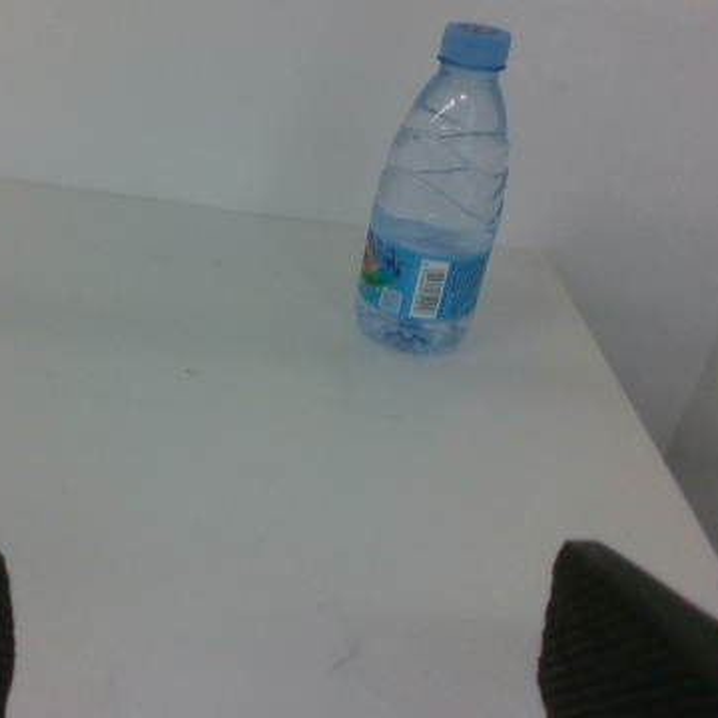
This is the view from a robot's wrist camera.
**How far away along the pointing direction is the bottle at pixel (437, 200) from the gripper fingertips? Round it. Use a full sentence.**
Depth-wise, along the approach, the bottle at pixel (437, 200) lies in front of the fingers by 35 centimeters.

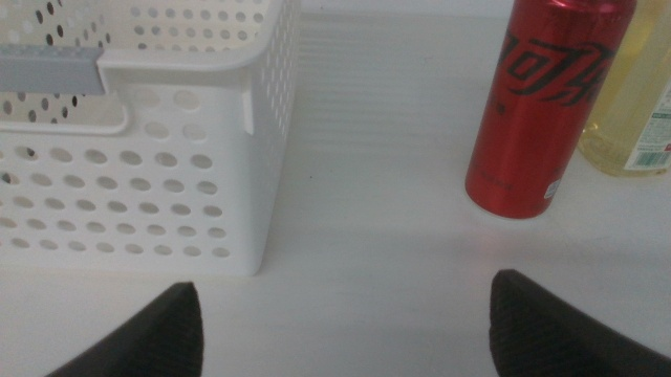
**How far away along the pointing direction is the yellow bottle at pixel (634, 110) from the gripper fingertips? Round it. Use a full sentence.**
Depth-wise, along the approach, the yellow bottle at pixel (634, 110) lies in front of the fingers by 22 centimeters.

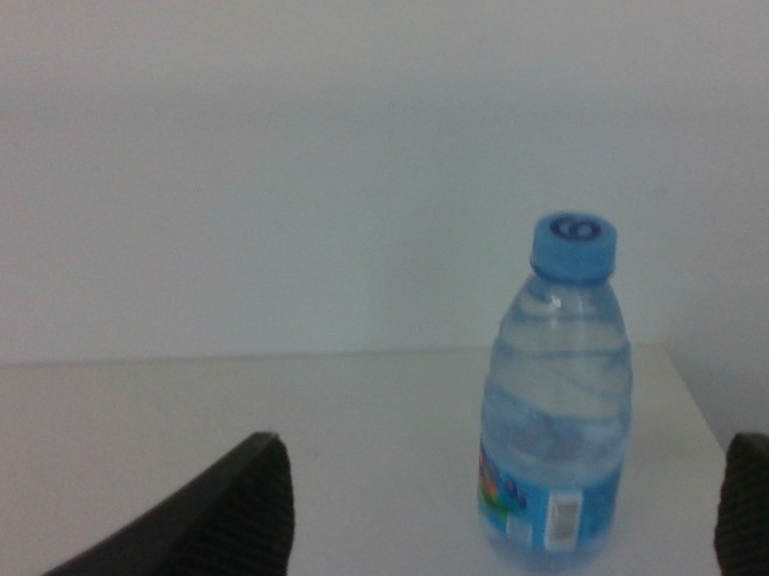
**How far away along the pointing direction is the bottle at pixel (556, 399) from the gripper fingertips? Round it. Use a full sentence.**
Depth-wise, along the approach, the bottle at pixel (556, 399) lies in front of the fingers by 16 centimeters.

